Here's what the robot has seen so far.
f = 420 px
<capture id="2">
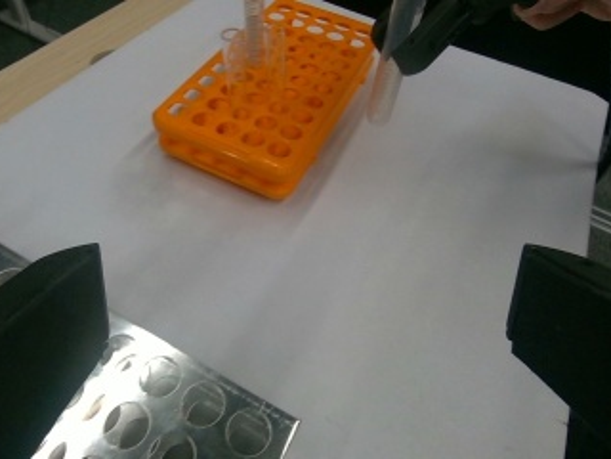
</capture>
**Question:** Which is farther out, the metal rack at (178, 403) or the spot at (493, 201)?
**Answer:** spot at (493, 201)

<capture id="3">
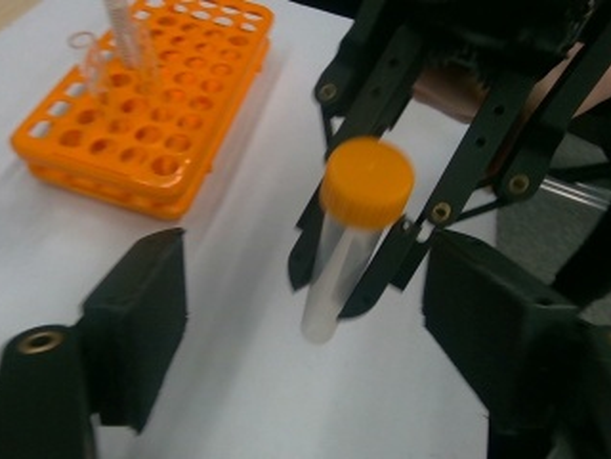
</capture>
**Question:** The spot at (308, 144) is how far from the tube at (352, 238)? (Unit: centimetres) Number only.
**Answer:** 27.3

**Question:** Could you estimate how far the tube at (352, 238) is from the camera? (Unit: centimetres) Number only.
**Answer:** 11.0

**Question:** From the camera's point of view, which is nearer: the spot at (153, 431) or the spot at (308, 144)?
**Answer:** spot at (153, 431)

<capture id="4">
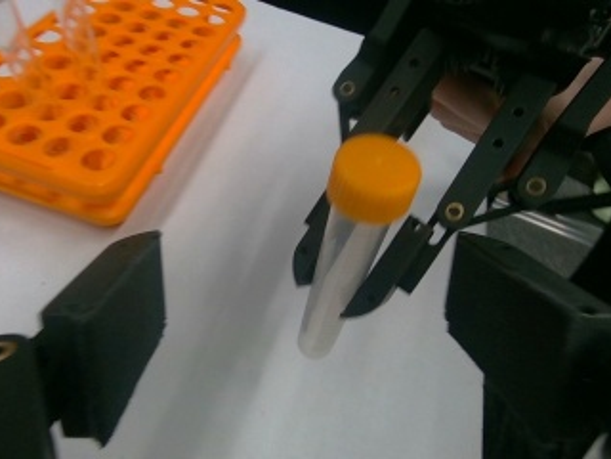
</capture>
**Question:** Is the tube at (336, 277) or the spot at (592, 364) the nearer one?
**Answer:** spot at (592, 364)

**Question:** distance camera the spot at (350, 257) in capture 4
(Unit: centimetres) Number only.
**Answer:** 11.7

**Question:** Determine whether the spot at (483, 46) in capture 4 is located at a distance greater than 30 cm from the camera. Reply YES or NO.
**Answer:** NO

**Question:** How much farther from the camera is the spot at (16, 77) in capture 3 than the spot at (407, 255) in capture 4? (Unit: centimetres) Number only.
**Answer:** 22.1

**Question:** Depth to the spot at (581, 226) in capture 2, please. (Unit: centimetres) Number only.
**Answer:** 37.9

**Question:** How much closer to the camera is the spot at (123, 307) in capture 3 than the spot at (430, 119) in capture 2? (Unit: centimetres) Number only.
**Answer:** 37.3

